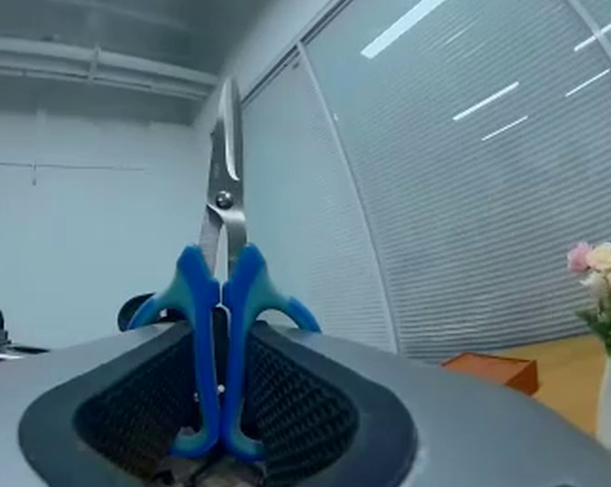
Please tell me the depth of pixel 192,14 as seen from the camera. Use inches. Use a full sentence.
Pixel 192,14 sits 73.1 in from the camera.

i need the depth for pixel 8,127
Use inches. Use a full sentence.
The camera sees pixel 8,127 at a depth of 46.2 in.

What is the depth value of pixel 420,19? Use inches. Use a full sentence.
The camera sees pixel 420,19 at a depth of 38.3 in.

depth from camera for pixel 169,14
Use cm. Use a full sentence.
In camera coordinates, pixel 169,14 has a depth of 170.0 cm.

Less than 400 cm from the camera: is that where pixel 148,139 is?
Yes.

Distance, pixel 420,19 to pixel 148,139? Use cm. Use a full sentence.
From pixel 420,19 to pixel 148,139 it is 199.3 cm.

